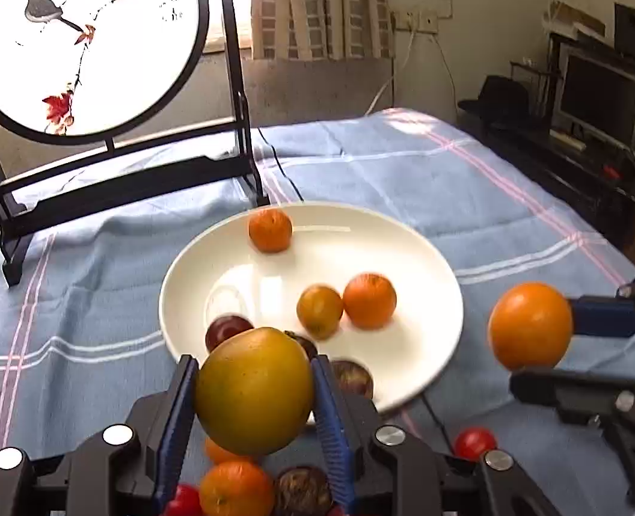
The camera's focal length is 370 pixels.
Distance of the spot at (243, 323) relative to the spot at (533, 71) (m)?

1.467 metres

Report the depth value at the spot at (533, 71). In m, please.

1.117 metres

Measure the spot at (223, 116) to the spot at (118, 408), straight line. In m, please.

1.031 metres

